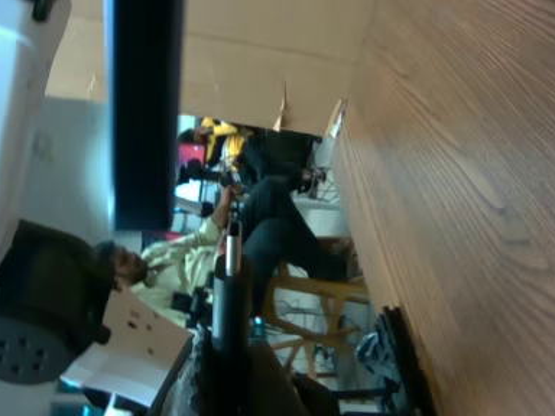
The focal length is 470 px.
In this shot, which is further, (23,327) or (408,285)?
(408,285)

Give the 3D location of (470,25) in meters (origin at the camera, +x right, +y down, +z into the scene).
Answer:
(0.191, -0.182, 0.470)

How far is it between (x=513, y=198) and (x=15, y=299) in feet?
1.231

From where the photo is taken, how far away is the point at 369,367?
0.580 m

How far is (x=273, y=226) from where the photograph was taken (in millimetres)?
2127

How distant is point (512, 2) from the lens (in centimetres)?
41.3

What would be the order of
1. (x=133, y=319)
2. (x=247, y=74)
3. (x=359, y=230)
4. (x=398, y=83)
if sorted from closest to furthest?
(x=133, y=319) < (x=398, y=83) < (x=359, y=230) < (x=247, y=74)

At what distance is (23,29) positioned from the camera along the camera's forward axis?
0.197 m

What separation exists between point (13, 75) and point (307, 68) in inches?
25.08

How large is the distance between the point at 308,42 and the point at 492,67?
1.285 feet

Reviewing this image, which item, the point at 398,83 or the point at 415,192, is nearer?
the point at 415,192

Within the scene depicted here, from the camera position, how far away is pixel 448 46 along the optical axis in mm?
506

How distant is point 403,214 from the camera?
576 mm

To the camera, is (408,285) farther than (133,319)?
Yes

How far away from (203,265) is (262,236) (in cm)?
34.8

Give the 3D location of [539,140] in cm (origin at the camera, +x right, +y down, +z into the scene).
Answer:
(19.9, -5.2, 36.8)

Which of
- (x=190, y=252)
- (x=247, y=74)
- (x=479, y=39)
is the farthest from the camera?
(x=190, y=252)

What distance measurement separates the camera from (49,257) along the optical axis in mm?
314

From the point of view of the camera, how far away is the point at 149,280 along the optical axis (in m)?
2.161

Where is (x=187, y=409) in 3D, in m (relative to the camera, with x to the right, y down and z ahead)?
(-0.013, 0.028, 0.065)

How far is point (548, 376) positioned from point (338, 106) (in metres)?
0.586

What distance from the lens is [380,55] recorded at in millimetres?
686

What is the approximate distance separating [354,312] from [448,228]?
2313mm
